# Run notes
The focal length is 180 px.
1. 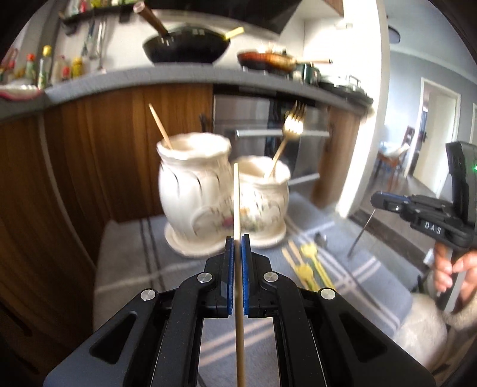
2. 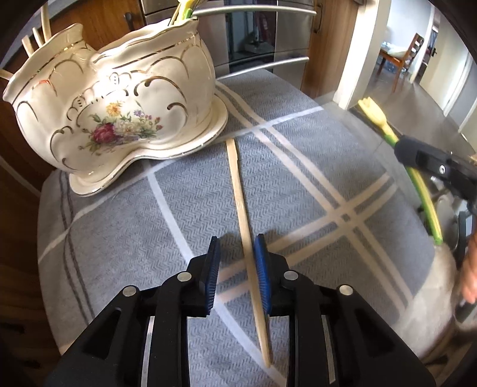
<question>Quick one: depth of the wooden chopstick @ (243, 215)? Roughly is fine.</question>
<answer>14 centimeters</answer>
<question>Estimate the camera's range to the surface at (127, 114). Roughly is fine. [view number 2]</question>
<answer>10 centimeters</answer>
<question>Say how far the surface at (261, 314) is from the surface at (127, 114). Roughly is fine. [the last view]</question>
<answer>16 centimeters</answer>
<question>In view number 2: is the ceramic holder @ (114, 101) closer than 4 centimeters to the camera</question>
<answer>nope</answer>
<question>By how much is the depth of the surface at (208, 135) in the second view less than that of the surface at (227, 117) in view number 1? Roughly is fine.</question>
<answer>35 centimeters</answer>
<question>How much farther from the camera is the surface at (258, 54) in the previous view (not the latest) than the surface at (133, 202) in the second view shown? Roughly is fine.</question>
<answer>51 centimeters</answer>
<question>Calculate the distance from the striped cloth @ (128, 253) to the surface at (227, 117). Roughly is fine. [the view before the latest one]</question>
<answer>43 centimeters</answer>
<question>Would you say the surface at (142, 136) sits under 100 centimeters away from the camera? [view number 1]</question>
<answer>yep</answer>
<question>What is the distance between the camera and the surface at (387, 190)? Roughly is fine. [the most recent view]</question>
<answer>14 centimeters</answer>
